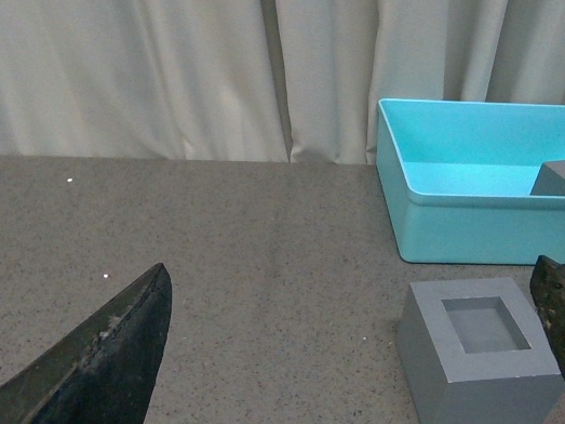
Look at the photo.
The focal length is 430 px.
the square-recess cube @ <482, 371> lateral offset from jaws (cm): right 10.9
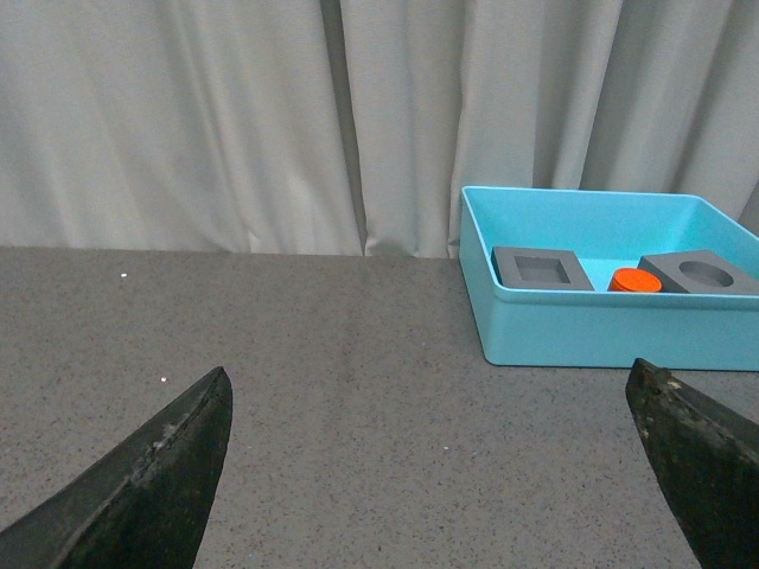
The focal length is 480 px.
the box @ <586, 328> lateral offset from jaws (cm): right 19.1
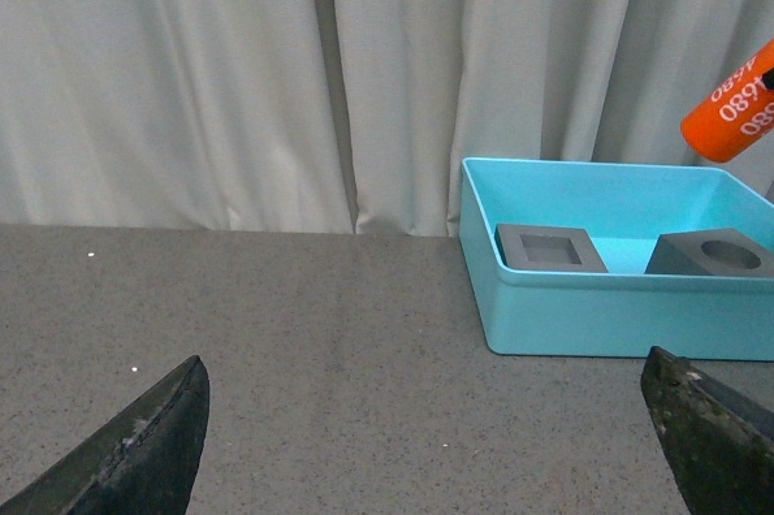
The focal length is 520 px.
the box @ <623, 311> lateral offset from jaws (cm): right 21.2
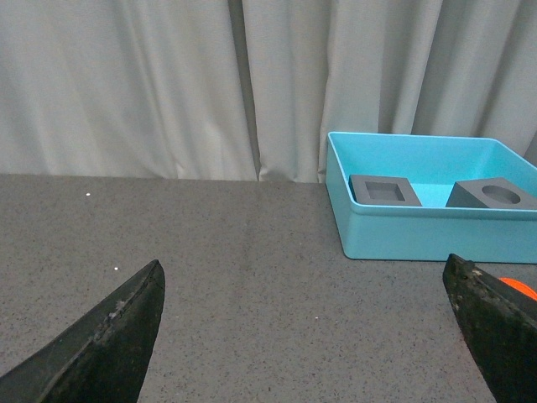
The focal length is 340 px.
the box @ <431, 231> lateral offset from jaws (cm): right 21.2
